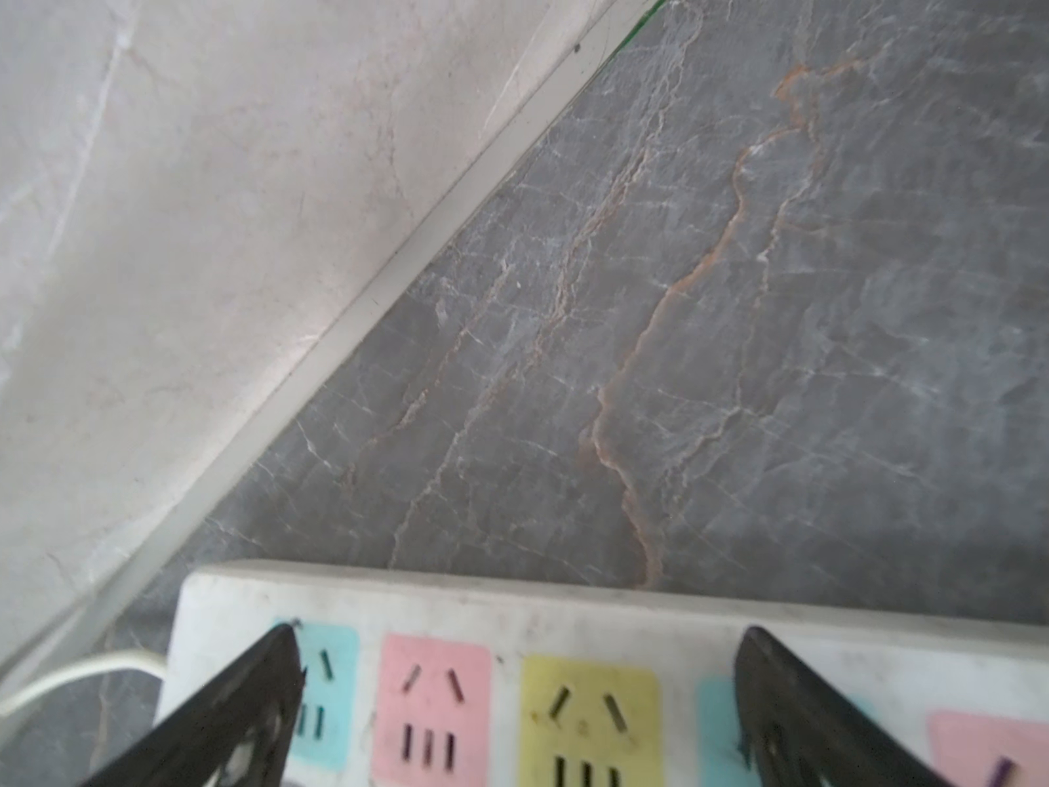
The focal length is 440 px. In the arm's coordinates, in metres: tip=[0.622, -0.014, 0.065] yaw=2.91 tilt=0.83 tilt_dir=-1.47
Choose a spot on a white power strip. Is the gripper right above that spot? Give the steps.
White power strip: pixel (475, 681)
Where the gripper would land: (554, 629)
Error right in the picture ~ -0.022 m
Error up in the picture ~ -0.012 m
Picture right, in the arm's axes = (cos(yaw), sin(yaw)) = (cos(2.91), sin(2.91)) = (-0.973, 0.230)
Picture up, in the arm's axes = (-sin(yaw), cos(yaw)) = (-0.230, -0.973)
Move = error right * picture right + error up * picture up = -0.022 * (-0.973, 0.230) + (-0.012) * (-0.230, -0.973) = (0.024, 0.007) m
New position = tip + move = (0.622, -0.014) + (0.024, 0.007) = (0.646, -0.007) m
Length of the move = sqrt(0.024**2 + 0.007**2) = 0.025 m
Lined up (within 0.02 m)? 0.025 >= 0.02, so no
